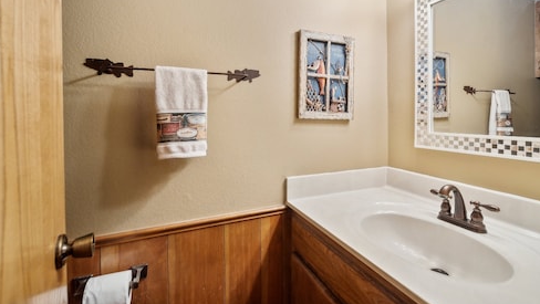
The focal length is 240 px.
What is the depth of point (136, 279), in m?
0.858
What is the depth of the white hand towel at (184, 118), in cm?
87.0
